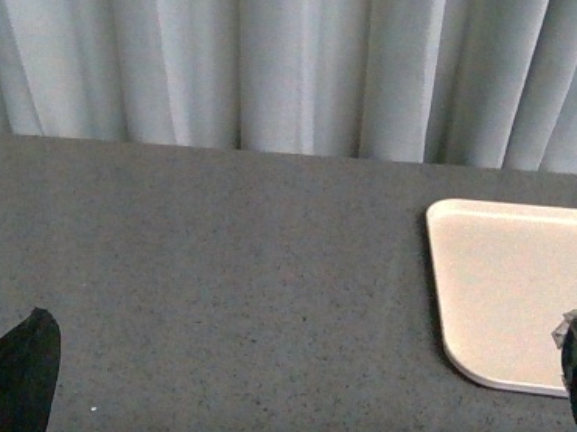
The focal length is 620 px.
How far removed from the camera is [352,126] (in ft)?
2.272

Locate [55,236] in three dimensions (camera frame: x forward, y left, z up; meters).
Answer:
(0.542, 0.208, -0.019)

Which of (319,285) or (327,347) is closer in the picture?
(327,347)

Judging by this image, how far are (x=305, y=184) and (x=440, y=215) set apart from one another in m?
0.139

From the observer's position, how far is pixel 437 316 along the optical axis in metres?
0.475

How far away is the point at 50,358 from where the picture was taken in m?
0.095

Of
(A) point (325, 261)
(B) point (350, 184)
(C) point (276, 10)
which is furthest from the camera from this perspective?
(B) point (350, 184)

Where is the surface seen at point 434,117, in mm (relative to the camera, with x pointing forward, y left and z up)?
(674, -156, 106)

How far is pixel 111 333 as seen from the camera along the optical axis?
440 mm

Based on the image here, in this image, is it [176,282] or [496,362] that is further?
[176,282]

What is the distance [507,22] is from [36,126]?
0.510 meters

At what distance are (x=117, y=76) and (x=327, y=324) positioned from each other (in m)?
0.384

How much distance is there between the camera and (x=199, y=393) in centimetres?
39.7

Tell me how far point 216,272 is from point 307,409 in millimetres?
155

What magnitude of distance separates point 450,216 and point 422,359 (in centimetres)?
20.1

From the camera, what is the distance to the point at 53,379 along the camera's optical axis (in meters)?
0.098

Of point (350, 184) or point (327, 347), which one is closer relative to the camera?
point (327, 347)

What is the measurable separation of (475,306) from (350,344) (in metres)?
0.109

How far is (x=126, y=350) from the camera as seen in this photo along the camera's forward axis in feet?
1.397

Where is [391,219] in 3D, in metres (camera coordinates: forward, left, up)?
(0.589, -0.095, -0.003)

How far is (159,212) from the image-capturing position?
1.923 ft

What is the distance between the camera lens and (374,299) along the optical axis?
0.487 meters

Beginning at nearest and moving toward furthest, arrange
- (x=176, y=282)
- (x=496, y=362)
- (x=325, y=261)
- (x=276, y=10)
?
1. (x=496, y=362)
2. (x=176, y=282)
3. (x=325, y=261)
4. (x=276, y=10)
